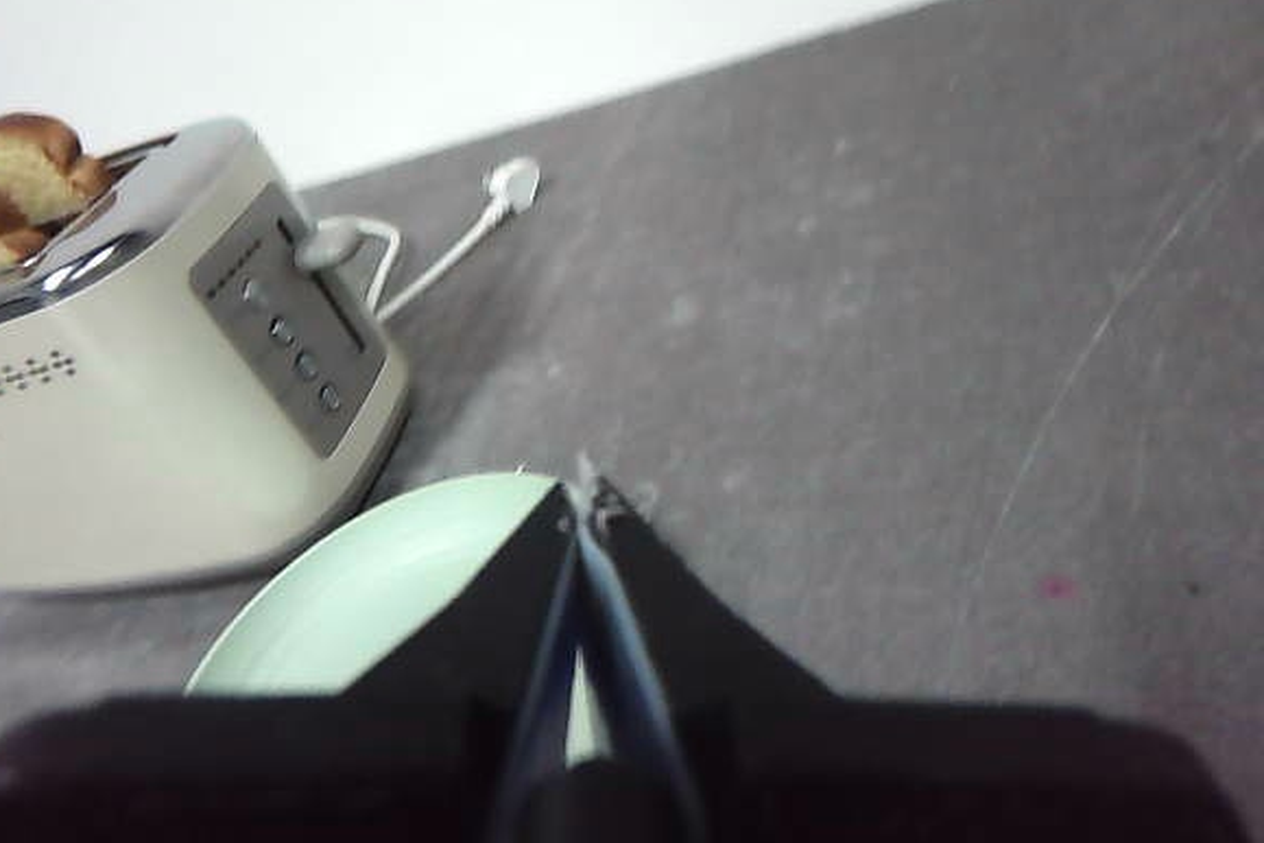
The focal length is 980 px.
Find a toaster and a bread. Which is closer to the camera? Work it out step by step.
Toaster: pixel (151, 405), depth ≈ 39.8 cm
Bread: pixel (29, 156), depth ≈ 44.9 cm
Compare the depths: 39.8 < 44.9
Closer: toaster
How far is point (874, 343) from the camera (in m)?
0.434
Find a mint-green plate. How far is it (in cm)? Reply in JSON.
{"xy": [354, 597], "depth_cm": 41.4}
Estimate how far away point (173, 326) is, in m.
0.392
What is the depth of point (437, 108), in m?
0.840
